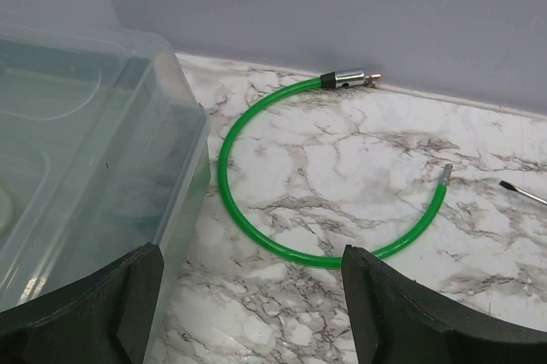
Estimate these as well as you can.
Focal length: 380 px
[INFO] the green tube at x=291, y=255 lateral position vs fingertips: Right by 0.033m
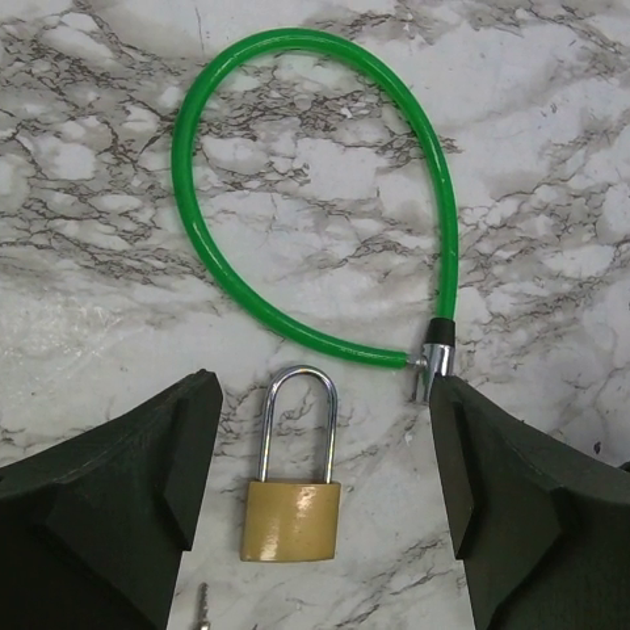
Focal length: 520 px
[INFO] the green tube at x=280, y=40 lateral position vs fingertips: Left by 0.035m
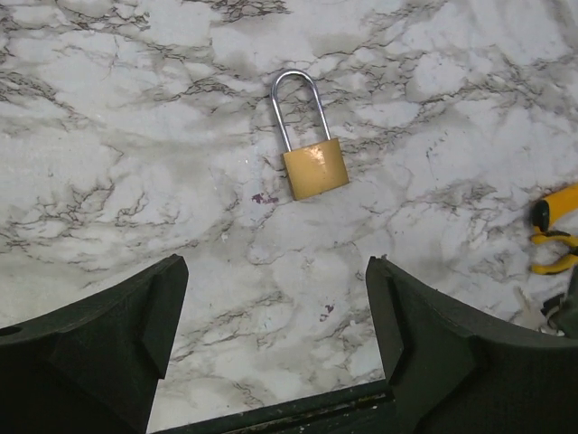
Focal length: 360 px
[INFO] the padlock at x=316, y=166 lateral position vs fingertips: Right by 0.029m
